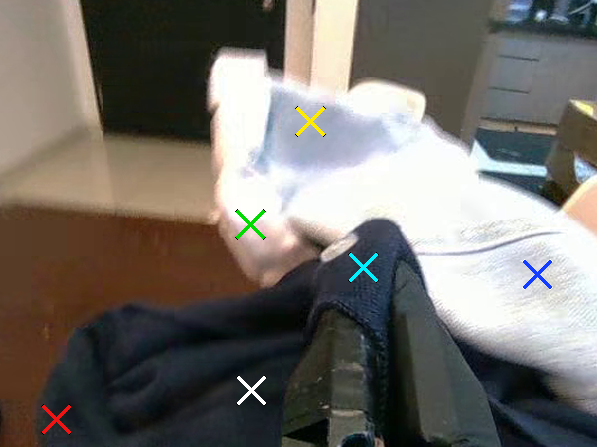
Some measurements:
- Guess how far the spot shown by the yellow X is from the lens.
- about 16.5 centimetres
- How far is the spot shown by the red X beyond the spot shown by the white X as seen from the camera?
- about 2.1 centimetres
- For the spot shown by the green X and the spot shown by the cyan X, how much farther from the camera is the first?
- about 9.2 centimetres
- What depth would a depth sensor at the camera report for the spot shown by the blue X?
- about 10.2 centimetres
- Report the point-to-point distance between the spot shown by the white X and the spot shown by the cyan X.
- about 4.4 centimetres
